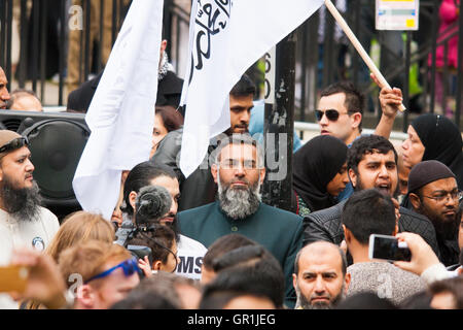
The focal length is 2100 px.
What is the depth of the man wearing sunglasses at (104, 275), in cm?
864.1
